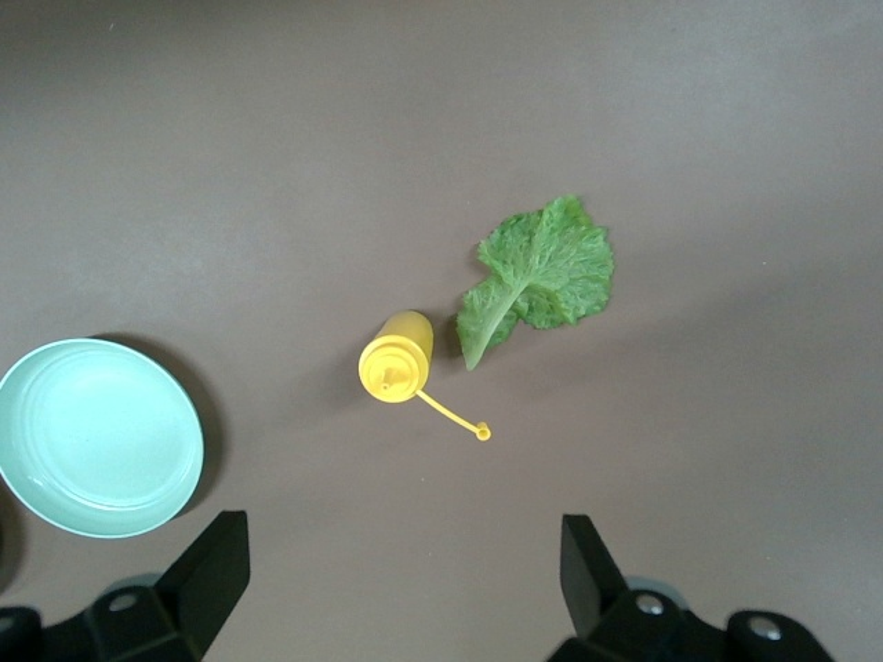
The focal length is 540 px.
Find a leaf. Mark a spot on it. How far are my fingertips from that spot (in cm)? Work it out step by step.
Where the fingertips would meet: pixel (409, 527), depth ~ 16.4 cm
Leaf: pixel (547, 255), depth ~ 46.9 cm
Ahead = object depth - fingertip depth = 46.9 - 16.4 = 30.5 cm
Right of the fingertips ~ 10.0 cm
Down from the fingertips ~ -12.8 cm
Straight-line distance = sqrt(ahead**2 + right**2 + down**2) = sqrt(30.5**2 + 10.0**2 + (-12.8)**2) = 34.6 cm
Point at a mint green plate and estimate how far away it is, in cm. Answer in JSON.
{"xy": [100, 428], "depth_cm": 51.2}
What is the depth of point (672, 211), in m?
0.48
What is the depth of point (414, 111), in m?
0.46
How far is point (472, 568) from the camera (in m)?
0.55
